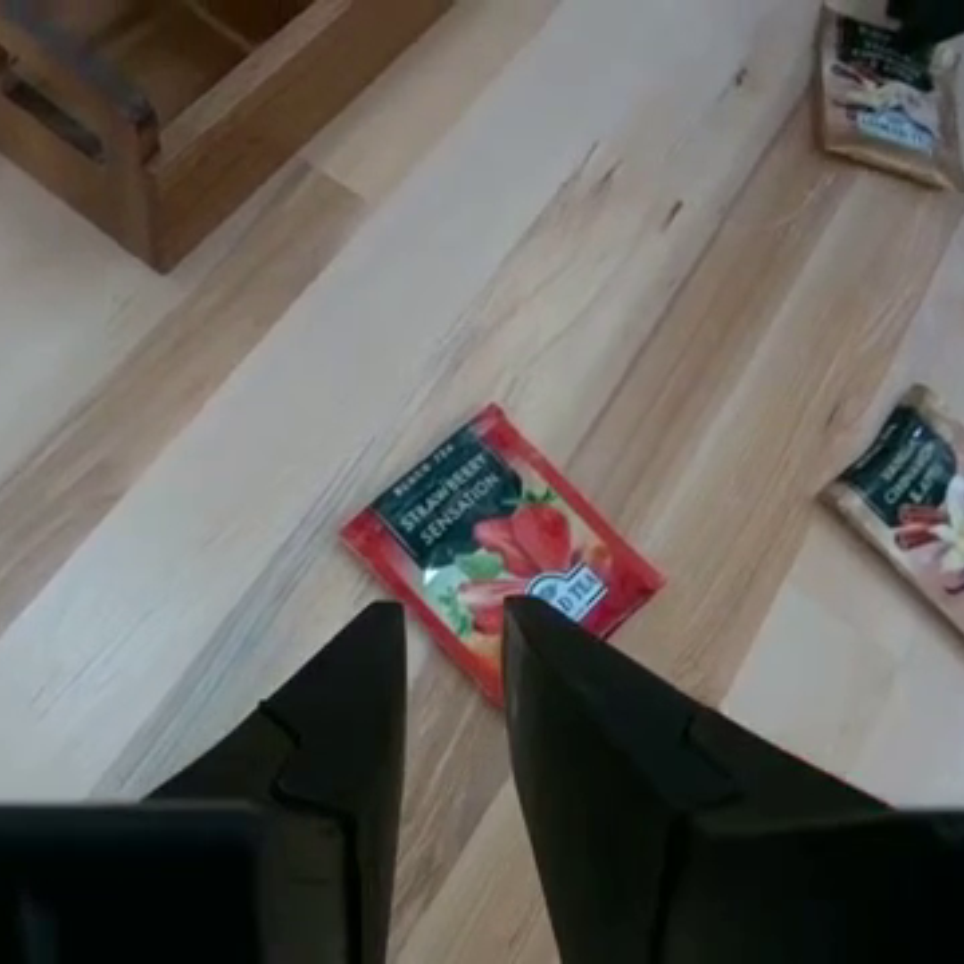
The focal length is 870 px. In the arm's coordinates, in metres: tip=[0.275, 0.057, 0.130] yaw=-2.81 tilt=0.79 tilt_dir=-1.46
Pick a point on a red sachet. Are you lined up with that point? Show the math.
Red sachet: at (496, 547)
Where the gripper would land if lowered vertically: (313, 761)
Gap right in the picture: about 0.052 m
Gap up in the picture: about 0.061 m
Picture right, in the arm's axes = (cos(yaw), sin(yaw)) = (cos(-2.81), sin(-2.81)) = (-0.946, -0.326)
Picture up, in the arm's axes = (-sin(yaw), cos(yaw)) = (0.326, -0.946)
Move = gap right * picture right + gap up * picture up = 0.052 * (-0.946, -0.326) + 0.061 * (0.326, -0.946) = (-0.029, -0.075) m
Target = tip + move = (0.275, 0.057) + (-0.029, -0.075) = (0.246, -0.018) m
Length of the move = sqrt((-0.029)^2 + (-0.075)^2) = 0.080 m
Lined up (within 0.02 m)? 0.080 >= 0.02, so no
